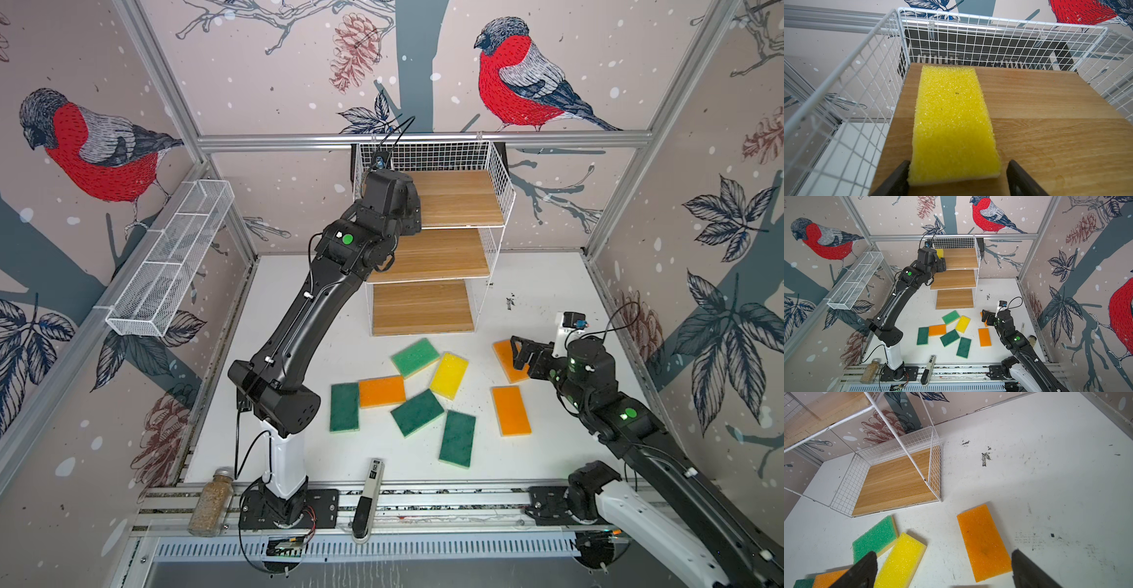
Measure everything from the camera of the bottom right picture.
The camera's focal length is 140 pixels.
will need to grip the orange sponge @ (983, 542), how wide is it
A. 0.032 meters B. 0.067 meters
B
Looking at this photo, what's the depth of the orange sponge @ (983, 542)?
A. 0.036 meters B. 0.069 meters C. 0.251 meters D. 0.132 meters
C
